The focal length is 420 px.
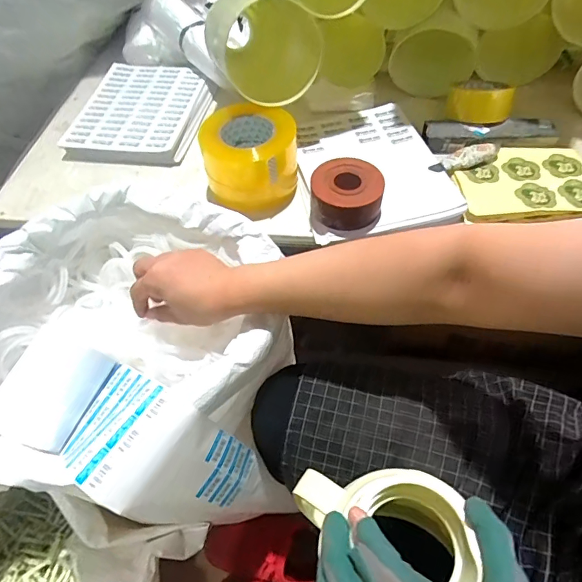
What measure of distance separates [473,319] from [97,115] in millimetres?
728

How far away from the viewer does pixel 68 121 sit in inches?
30.94

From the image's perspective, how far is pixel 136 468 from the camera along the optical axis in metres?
0.384

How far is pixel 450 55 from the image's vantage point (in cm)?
71.4

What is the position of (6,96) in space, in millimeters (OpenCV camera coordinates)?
(-584, -399, 865)

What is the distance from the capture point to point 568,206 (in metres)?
0.577

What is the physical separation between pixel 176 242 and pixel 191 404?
22.8 cm

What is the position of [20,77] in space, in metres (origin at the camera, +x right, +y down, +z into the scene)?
(-0.549, -0.432, 0.855)

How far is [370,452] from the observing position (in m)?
0.439

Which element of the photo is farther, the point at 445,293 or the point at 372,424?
the point at 372,424

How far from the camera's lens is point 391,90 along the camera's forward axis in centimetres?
75.0

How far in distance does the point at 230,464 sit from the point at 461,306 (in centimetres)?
30.9

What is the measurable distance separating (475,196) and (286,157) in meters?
0.273

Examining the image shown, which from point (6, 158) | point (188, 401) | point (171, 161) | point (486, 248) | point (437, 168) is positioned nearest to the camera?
point (486, 248)

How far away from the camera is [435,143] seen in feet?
2.208

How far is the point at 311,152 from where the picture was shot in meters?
0.691

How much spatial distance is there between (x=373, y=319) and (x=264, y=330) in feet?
0.382

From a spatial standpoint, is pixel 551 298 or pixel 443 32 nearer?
pixel 551 298

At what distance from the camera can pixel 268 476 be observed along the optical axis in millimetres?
540

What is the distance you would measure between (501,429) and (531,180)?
374 millimetres

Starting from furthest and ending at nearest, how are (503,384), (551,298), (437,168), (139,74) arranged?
(139,74)
(437,168)
(503,384)
(551,298)

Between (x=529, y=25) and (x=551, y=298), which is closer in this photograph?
(x=551, y=298)

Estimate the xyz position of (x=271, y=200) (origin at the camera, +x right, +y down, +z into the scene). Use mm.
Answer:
(-29, -133, 620)
